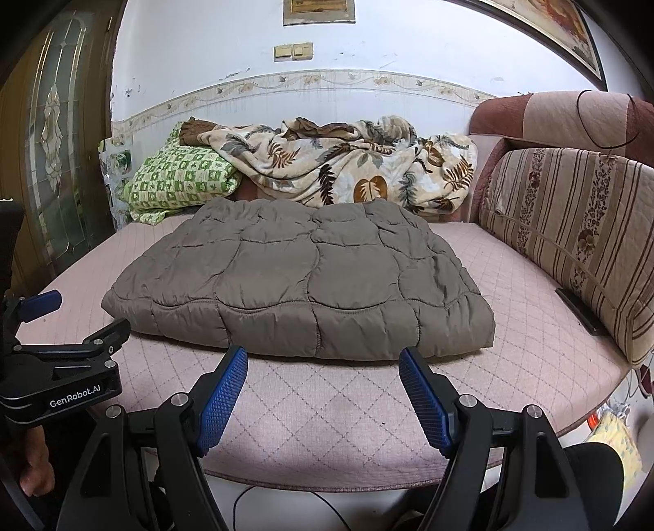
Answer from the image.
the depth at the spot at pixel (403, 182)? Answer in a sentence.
The spot at pixel (403, 182) has a depth from the camera of 0.708 m.
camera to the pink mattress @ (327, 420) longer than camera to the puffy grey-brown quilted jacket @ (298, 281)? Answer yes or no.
no
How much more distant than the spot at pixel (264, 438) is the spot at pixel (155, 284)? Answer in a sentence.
Along the viewing axis, the spot at pixel (155, 284) lies beyond the spot at pixel (264, 438) by 0.068 m.
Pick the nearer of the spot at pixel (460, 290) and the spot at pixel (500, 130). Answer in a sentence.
Measured from the camera, the closer of the spot at pixel (460, 290) and the spot at pixel (500, 130) is the spot at pixel (460, 290).
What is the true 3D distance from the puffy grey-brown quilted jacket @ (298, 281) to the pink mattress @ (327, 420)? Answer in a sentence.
Between the puffy grey-brown quilted jacket @ (298, 281) and the pink mattress @ (327, 420), the distance is 0.142 m.
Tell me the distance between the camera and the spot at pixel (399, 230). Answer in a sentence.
The distance between the camera and the spot at pixel (399, 230) comes out to 0.358 m.
